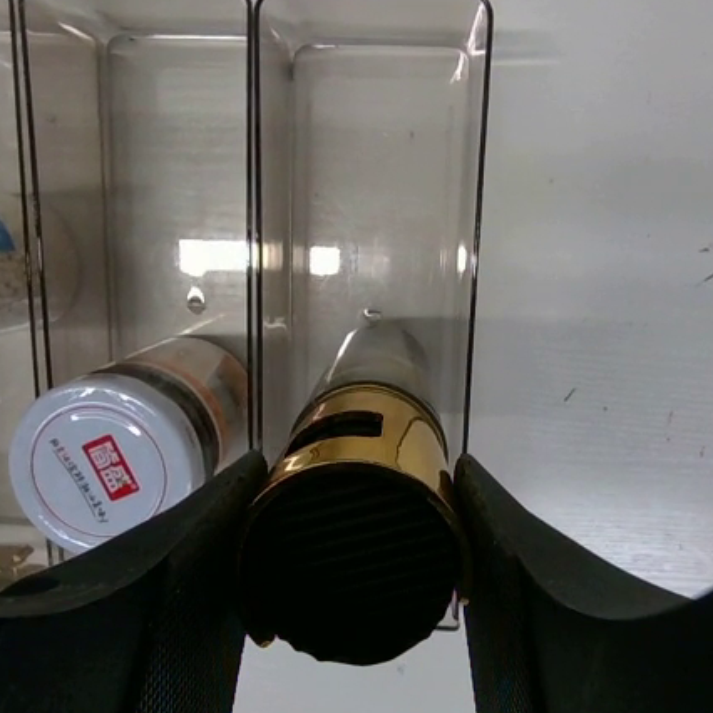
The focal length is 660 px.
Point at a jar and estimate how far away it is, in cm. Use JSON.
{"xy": [119, 444], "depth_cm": 20.7}
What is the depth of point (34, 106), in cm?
28.0
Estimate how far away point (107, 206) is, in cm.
28.8
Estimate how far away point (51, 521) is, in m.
0.214
